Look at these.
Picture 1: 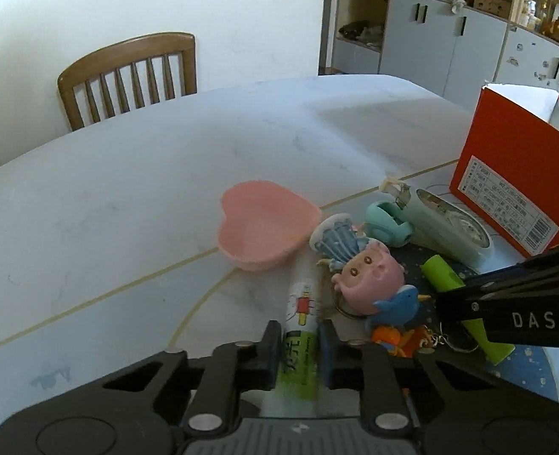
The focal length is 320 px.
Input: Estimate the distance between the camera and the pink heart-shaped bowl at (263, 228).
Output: 8.2 in.
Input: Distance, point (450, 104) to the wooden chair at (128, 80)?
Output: 36.4 in.
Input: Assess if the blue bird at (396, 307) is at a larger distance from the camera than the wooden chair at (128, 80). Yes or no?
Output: No.
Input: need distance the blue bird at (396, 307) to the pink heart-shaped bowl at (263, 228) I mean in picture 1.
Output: 3.9 in.
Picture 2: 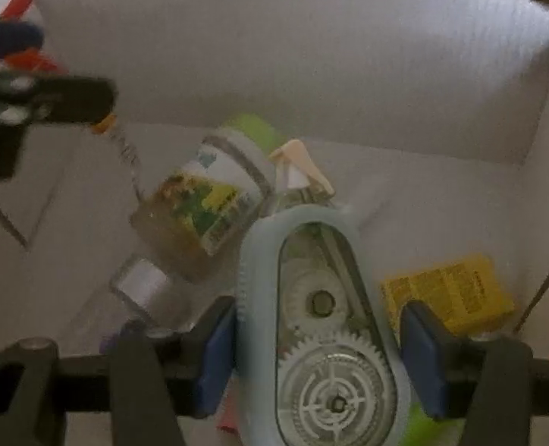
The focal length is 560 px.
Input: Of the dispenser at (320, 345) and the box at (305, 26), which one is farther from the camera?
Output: The box.
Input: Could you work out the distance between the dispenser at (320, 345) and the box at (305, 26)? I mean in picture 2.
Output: 6.8 in.
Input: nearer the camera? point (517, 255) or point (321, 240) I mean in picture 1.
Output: Point (321, 240).
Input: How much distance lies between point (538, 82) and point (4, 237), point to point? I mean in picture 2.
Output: 11.3 in.
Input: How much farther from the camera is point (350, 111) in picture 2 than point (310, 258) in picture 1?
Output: 4.2 in.
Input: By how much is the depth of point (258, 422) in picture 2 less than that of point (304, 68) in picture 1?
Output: 42.3 in.
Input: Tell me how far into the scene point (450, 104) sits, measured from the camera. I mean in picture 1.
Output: 18.3 in.
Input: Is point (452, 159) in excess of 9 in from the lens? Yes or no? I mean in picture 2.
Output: Yes.
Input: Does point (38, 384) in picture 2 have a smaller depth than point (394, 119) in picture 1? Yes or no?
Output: Yes.
